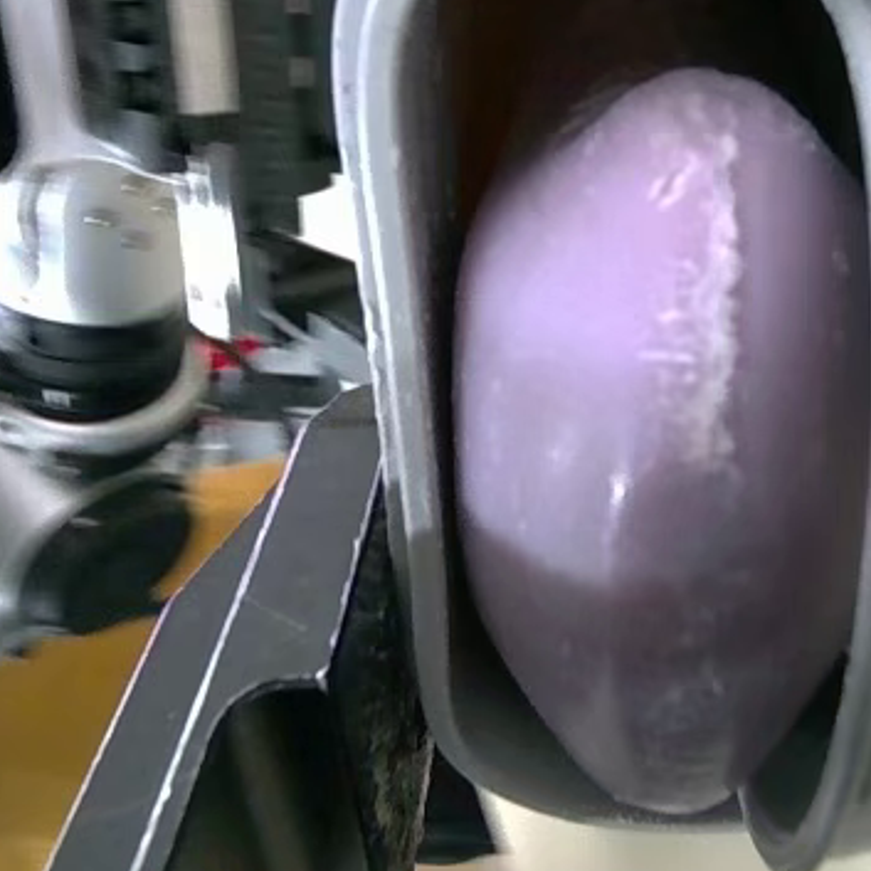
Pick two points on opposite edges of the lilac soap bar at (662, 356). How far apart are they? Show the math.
True size ≈ 4.6 cm
Edge pixels: (662, 72), (662, 810)
Size in pixels = 810 - 72 = 738 px
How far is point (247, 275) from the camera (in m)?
0.166
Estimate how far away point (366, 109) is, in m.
0.055
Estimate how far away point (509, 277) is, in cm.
5.7
